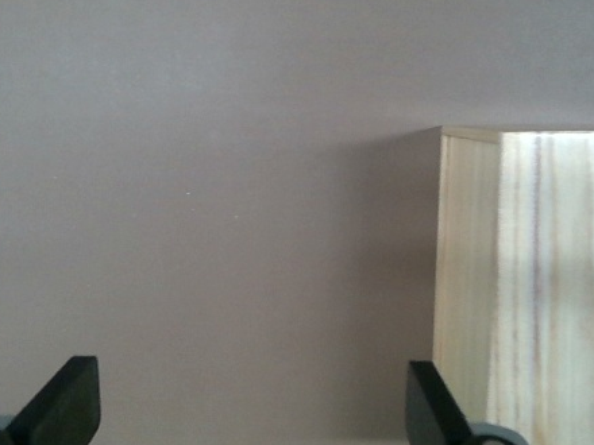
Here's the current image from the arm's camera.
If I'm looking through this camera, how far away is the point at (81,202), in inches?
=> 25.5 inches
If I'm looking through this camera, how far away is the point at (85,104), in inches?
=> 24.6 inches
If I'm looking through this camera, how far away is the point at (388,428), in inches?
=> 27.3 inches
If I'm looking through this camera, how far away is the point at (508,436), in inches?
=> 7.6 inches
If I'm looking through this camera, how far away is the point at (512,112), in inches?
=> 24.2 inches
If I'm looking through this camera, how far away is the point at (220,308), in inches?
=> 26.4 inches
